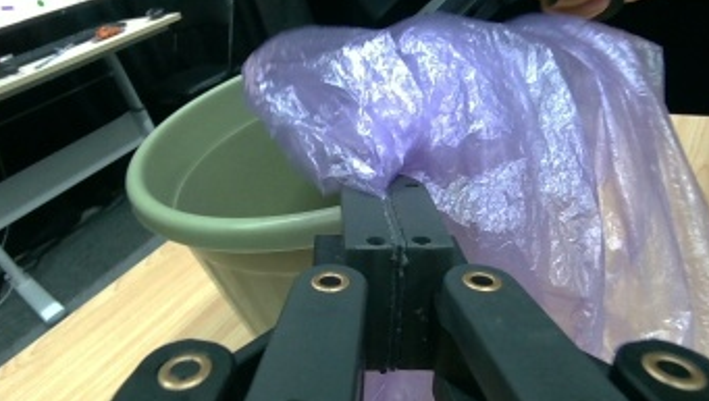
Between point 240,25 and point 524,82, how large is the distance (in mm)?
2001

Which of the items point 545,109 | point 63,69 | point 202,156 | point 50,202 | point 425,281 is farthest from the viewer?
point 50,202

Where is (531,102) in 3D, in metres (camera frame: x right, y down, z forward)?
(0.058, -0.032, 0.149)

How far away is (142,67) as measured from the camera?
6.877ft

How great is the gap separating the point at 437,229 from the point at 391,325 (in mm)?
21

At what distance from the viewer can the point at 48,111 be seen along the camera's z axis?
71.42 inches

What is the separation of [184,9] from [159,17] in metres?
0.495

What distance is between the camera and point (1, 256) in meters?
1.584

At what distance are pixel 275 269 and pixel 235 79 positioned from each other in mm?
185

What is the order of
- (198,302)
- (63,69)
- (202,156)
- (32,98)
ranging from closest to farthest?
(202,156) < (198,302) < (63,69) < (32,98)

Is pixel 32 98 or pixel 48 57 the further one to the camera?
pixel 32 98

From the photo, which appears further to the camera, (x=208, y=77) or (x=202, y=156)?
(x=208, y=77)

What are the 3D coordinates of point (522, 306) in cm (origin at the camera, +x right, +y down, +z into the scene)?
(2.6, 1.6, 7.0)

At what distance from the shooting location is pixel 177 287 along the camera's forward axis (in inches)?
17.97

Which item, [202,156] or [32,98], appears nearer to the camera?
[202,156]

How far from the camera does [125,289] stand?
18.57 inches

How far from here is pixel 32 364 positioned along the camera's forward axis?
40.8 cm

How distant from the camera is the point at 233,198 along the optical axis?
0.309 metres

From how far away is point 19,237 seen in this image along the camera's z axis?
179.8 cm

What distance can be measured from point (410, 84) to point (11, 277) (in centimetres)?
199.9

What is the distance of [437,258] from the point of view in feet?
0.276

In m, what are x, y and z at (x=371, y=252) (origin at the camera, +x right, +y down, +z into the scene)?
(0.003, 0.010, 0.085)

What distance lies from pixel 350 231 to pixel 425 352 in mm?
28
